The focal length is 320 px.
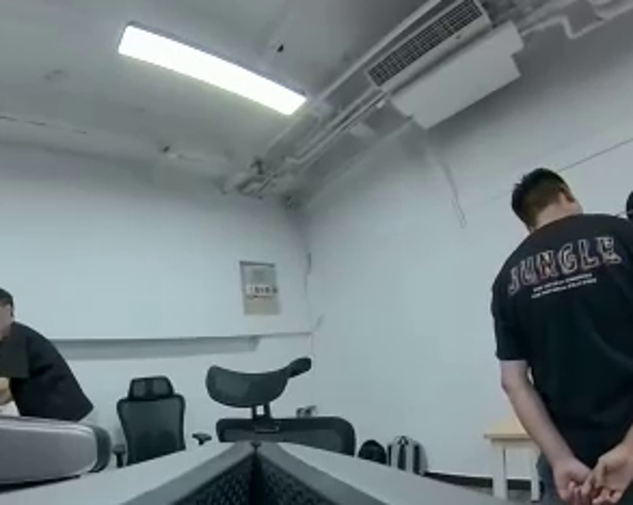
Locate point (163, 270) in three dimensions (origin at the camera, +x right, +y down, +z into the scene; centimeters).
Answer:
(-131.4, 14.8, 260.8)

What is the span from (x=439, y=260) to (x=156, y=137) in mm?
2579

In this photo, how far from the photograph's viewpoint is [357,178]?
3.426m

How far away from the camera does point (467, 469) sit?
7.379 ft

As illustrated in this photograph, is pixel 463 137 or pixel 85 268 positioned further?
pixel 463 137

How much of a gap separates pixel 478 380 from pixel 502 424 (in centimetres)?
103.5

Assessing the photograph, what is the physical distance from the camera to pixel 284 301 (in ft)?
11.335

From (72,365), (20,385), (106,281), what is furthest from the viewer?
(106,281)

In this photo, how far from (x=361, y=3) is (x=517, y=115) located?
142.9 centimetres

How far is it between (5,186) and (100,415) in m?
1.950

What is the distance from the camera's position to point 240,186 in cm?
341.0

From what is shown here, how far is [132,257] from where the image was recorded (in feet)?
8.035

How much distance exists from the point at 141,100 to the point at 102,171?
2.375 feet

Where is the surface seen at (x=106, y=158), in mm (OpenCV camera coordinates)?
(-1845, -885, 2526)

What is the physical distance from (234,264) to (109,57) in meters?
2.100

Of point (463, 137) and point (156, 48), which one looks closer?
point (156, 48)

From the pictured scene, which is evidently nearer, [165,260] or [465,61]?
[465,61]

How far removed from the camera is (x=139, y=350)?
2.296 metres

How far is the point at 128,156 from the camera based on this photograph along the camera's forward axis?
8.594ft

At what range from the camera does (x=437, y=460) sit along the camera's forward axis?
243.6 cm

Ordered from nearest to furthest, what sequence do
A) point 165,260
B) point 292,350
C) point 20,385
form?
point 20,385 → point 165,260 → point 292,350

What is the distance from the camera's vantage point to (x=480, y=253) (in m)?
2.489

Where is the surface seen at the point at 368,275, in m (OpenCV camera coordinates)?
(0.511, 0.220, 3.226)
